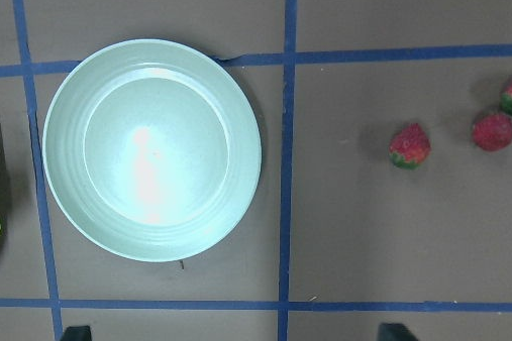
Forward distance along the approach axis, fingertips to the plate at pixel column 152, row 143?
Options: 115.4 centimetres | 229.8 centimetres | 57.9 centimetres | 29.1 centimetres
29.1 centimetres
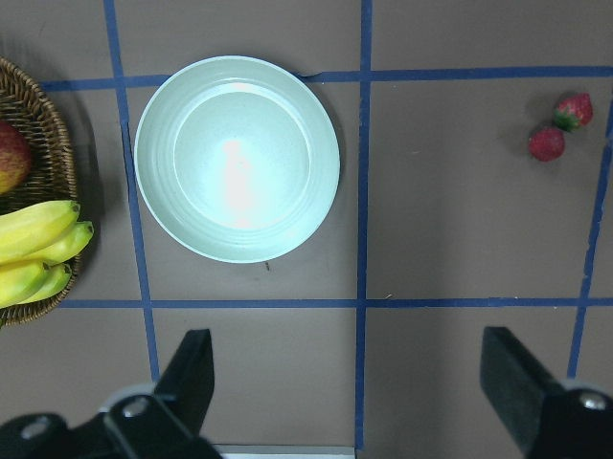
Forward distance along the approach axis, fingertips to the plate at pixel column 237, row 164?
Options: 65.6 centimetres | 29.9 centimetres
29.9 centimetres
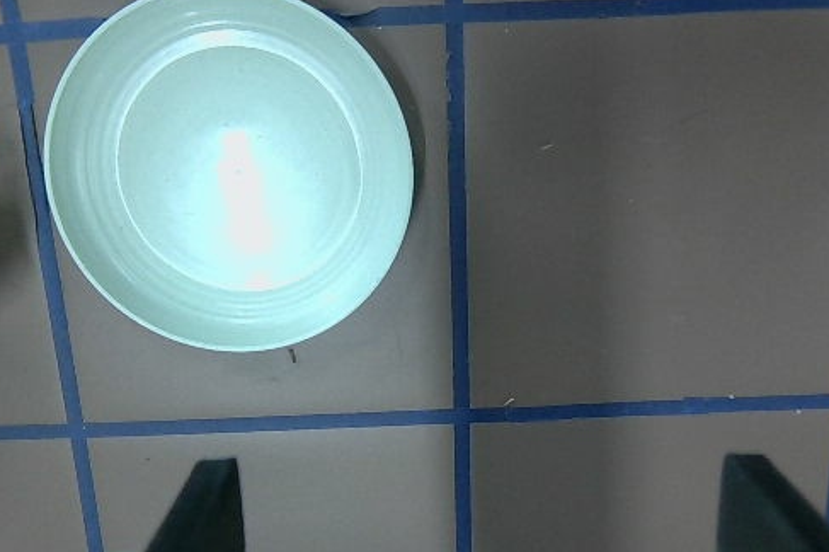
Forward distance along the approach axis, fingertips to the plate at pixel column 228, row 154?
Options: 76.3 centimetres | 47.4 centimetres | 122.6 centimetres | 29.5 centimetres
29.5 centimetres
